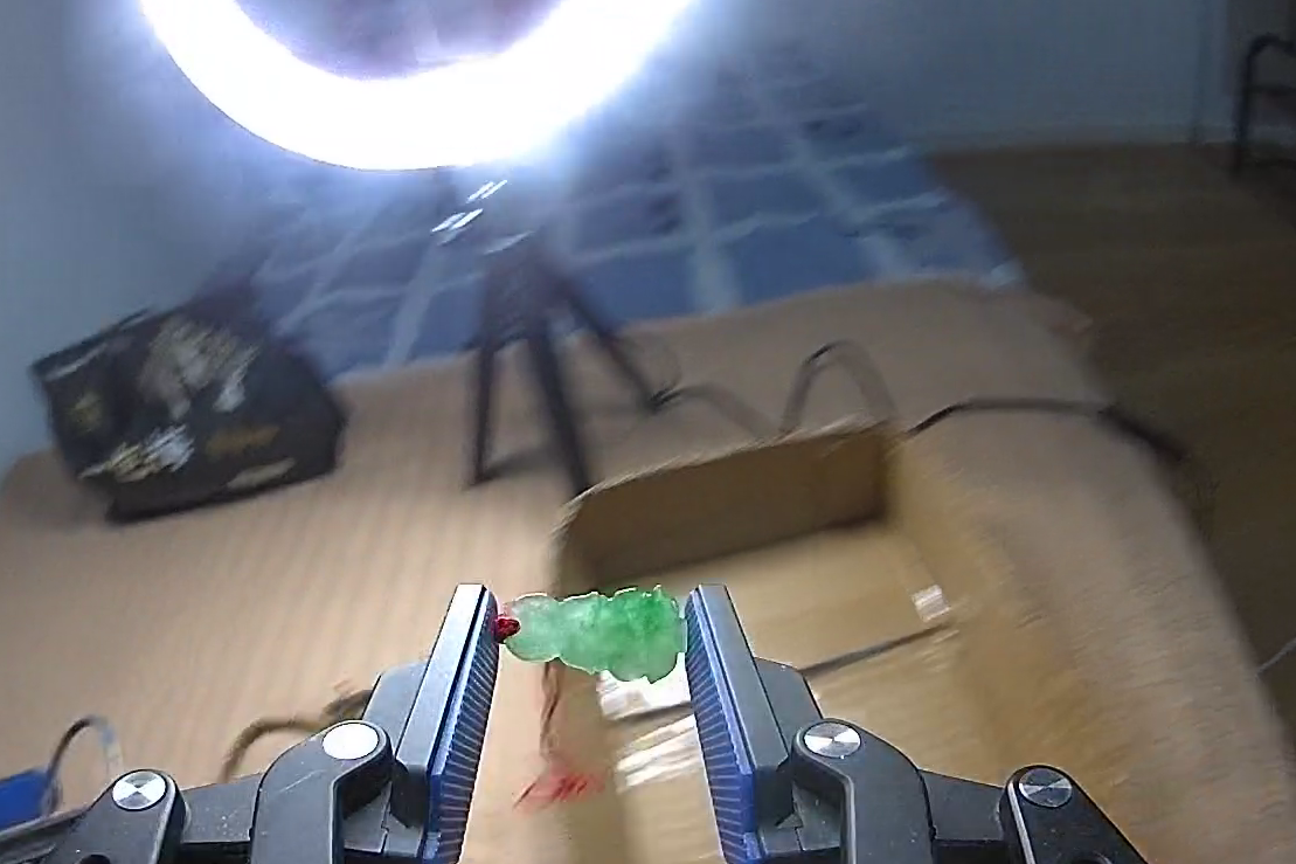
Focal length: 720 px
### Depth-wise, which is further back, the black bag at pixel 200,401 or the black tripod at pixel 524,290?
The black bag.

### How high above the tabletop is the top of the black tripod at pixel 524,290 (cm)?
About 15.1 centimetres.

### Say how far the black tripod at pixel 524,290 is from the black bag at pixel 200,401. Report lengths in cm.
About 27.4 centimetres.

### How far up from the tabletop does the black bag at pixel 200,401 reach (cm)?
About 13.9 centimetres.

